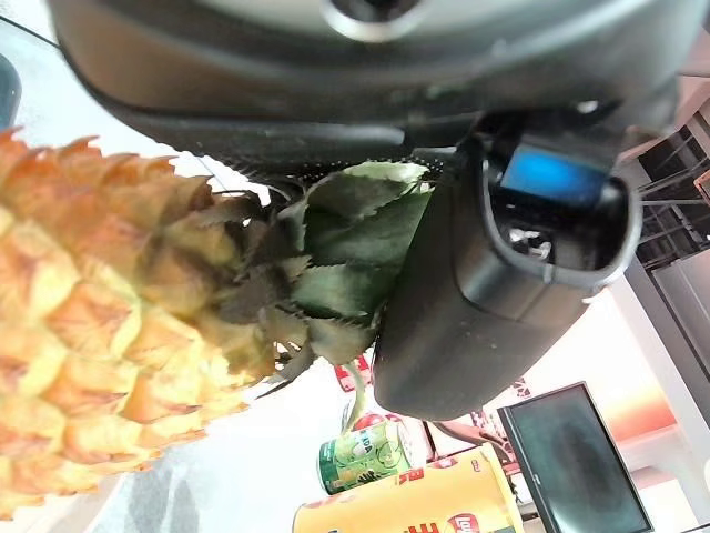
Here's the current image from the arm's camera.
How far off is the spot at (175, 184) from whoever took this picture (centimetres)?

9.6 cm

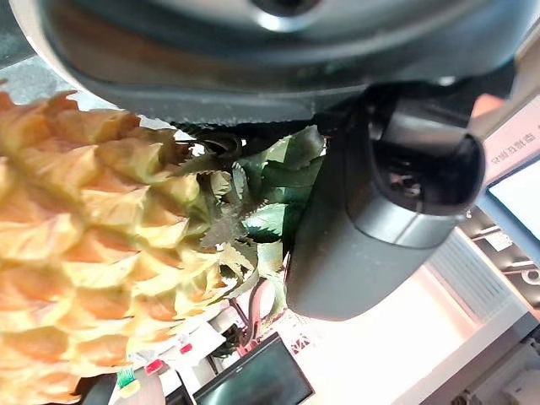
How far off is the spot at (58, 334) from whoever took this picture (centimetres)?

9.1 cm

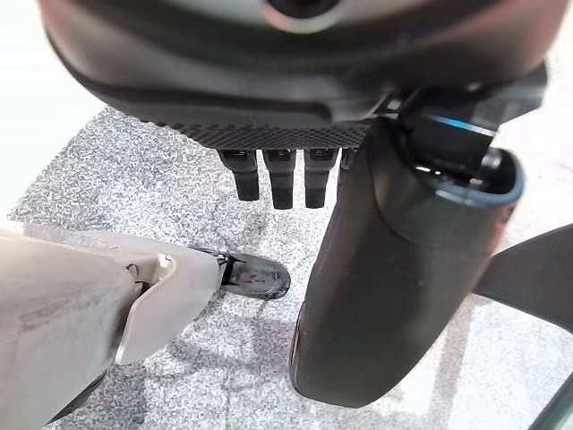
How far off is the spot at (509, 372) from whoever took this picture (centimetres)?

51.7 cm

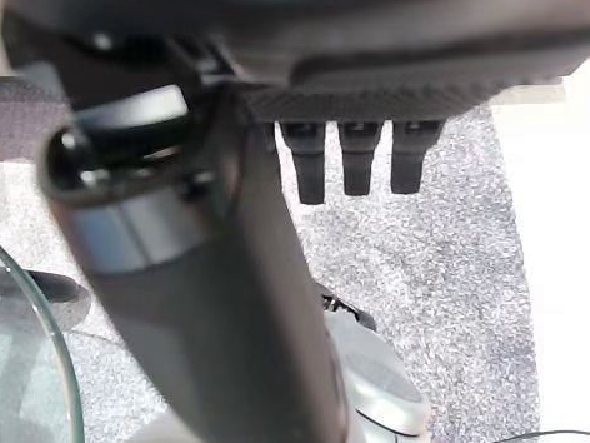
How far off is the spot at (69, 294) from whoever took this picture (centimetres)?

57.4 cm

